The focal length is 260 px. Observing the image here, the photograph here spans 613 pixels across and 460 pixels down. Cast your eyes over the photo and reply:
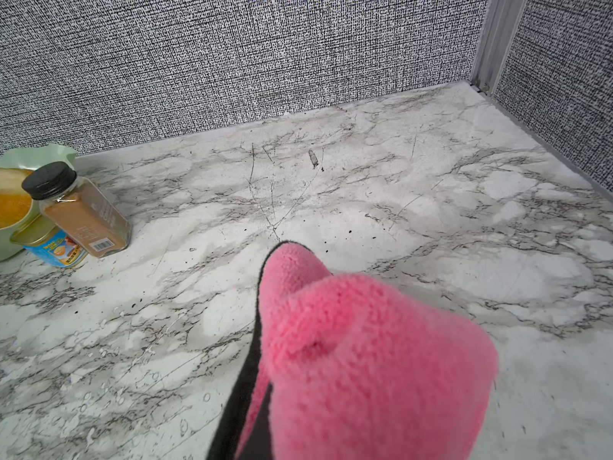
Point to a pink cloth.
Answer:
(365, 358)

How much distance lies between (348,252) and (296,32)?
35.4 cm

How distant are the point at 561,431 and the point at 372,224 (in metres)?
0.20

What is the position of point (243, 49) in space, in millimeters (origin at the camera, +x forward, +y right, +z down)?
(427, -107, -284)

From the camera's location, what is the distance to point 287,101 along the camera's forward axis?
48.4 centimetres

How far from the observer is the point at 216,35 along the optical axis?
414mm

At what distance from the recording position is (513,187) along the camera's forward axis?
292 mm

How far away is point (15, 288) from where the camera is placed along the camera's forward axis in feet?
1.05

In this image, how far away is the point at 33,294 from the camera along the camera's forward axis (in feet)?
1.02

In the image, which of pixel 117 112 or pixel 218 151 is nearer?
pixel 218 151

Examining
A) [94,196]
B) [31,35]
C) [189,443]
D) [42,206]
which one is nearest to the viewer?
[189,443]

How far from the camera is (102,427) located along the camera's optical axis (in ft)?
0.69

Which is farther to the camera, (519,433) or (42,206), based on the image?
(42,206)

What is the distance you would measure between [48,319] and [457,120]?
58.7 cm

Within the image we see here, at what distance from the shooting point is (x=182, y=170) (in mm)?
436

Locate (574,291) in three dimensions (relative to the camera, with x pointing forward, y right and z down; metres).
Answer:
(0.213, 0.220, 0.047)

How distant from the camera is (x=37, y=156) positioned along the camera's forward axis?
41.2 centimetres

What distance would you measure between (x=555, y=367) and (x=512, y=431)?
0.06 metres
